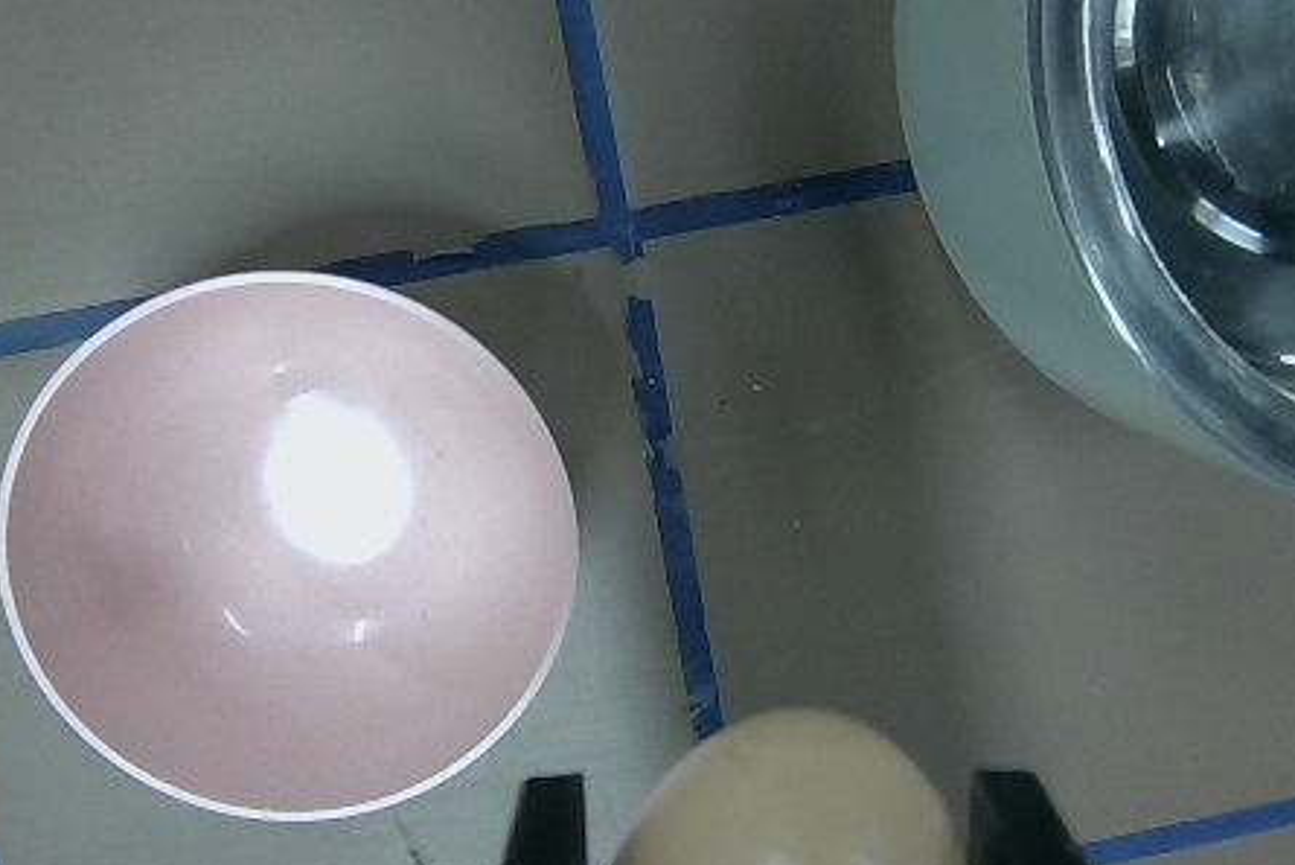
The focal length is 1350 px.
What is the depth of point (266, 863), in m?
0.441
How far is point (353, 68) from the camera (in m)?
0.393
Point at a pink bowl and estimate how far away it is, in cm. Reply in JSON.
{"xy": [292, 537], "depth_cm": 40.9}
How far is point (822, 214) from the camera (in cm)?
41.0
